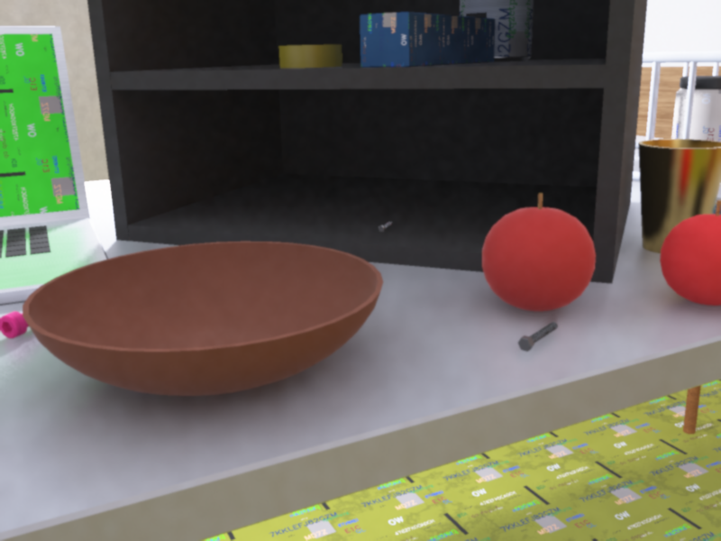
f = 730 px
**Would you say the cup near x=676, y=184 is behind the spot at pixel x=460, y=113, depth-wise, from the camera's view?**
No.

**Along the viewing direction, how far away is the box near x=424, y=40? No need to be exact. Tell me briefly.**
That's 59 cm.

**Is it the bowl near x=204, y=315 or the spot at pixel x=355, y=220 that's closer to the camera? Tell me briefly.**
That's the bowl near x=204, y=315.

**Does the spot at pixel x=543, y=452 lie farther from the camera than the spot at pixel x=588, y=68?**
Yes.

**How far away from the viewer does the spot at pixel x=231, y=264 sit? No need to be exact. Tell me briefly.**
I'd say 50 cm.

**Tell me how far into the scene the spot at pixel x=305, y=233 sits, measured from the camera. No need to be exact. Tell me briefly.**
The spot at pixel x=305, y=233 sits about 65 cm away.

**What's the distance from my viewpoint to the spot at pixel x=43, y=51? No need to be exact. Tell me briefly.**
The spot at pixel x=43, y=51 sits about 77 cm away.

